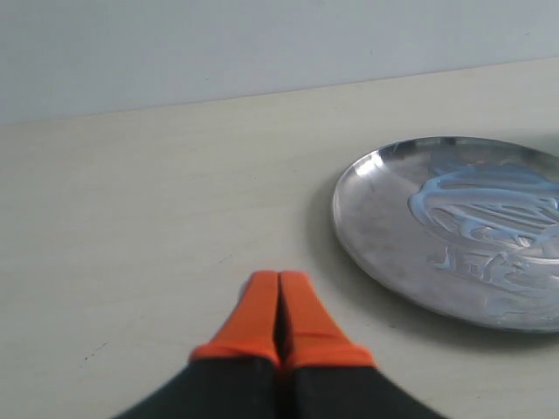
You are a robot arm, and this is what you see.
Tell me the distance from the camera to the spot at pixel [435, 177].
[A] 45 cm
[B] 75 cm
A
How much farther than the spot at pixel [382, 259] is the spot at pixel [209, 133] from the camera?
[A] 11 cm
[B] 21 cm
B
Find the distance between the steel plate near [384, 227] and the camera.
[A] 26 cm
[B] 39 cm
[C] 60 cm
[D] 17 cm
B
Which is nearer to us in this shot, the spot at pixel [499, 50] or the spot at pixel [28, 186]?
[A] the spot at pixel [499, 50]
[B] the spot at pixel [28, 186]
B
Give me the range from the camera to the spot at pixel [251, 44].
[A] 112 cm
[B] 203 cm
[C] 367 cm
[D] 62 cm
D
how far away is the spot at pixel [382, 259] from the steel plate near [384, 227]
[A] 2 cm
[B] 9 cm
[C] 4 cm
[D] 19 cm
C
